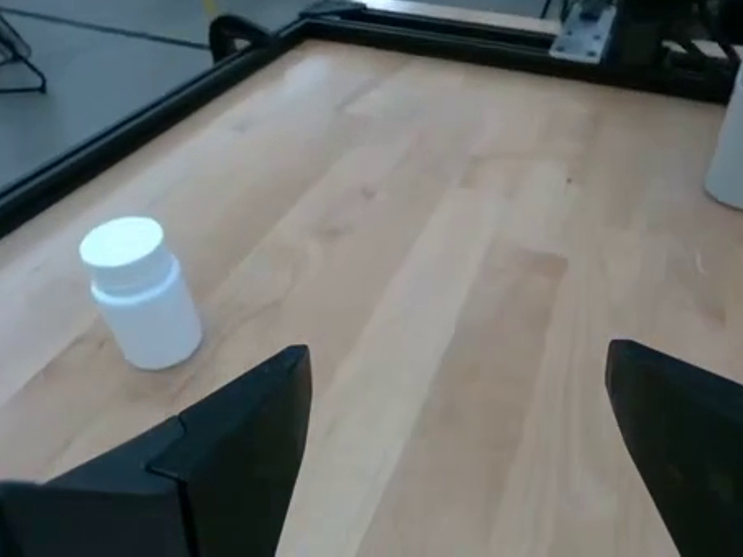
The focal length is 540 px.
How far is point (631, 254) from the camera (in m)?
0.340
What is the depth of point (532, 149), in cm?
43.7
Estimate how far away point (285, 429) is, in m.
0.089
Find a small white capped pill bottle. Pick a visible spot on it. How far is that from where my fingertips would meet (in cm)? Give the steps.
Where the fingertips would meet: pixel (456, 360), depth: about 11.0 cm
Small white capped pill bottle: pixel (139, 294), depth: about 24.0 cm
Forward = object depth - fingertip depth = 24.0 - 11.0 = 13.0 cm
Right of the fingertips: about -13.1 cm
Down from the fingertips: about -0.7 cm
Distance = sqrt(forward^2 + right^2 + down^2) = sqrt(13.0^2 + (-13.1)^2 + (-0.7)^2) = 18.5 cm
